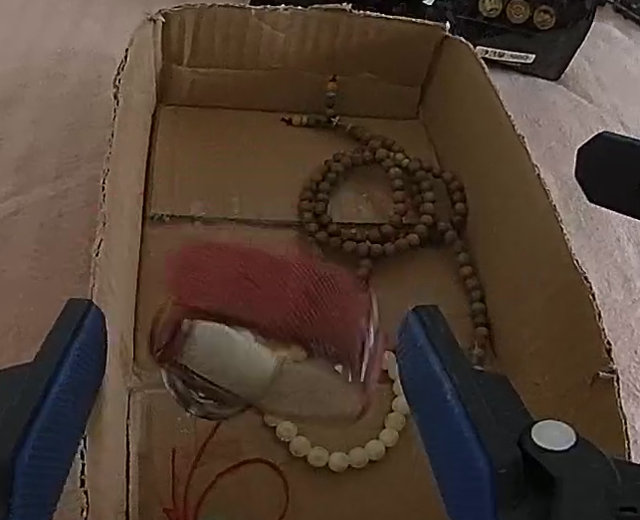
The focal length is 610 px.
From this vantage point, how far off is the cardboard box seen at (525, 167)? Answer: 25.9 cm
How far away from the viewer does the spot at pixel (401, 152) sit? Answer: 30.6 cm
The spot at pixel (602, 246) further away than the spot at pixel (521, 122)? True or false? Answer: False
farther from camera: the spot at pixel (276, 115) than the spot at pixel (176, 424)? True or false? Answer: True
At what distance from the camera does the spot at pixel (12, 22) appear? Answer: 34.1 cm
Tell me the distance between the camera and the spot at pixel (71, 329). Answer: 10.2 cm
